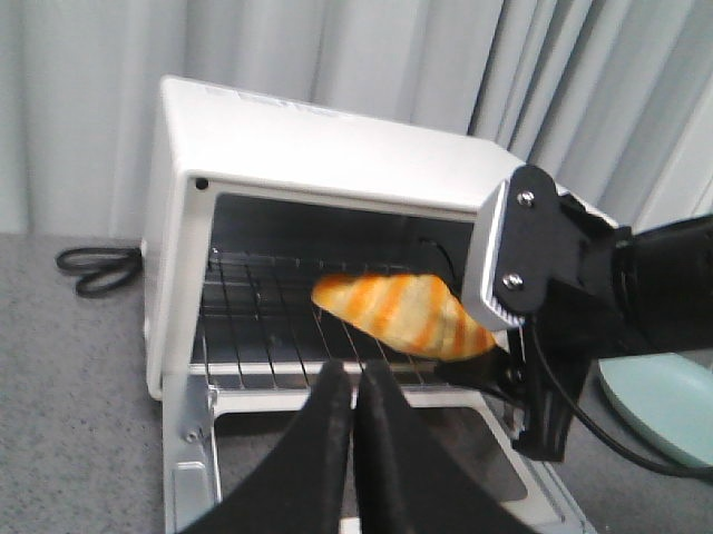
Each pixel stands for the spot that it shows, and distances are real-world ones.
Operator: Give an estimate of the distance between the spot at pixel column 71, row 276 and the spot at pixel column 179, row 517.
Robot: 0.315 metres
Operator: Need depth of the spot at pixel column 75, row 129 from the camera.
Robot: 0.556 metres
Operator: Check which of the spot at pixel column 71, row 276 and the spot at pixel column 179, row 517 is farther from the camera.
Robot: The spot at pixel column 71, row 276
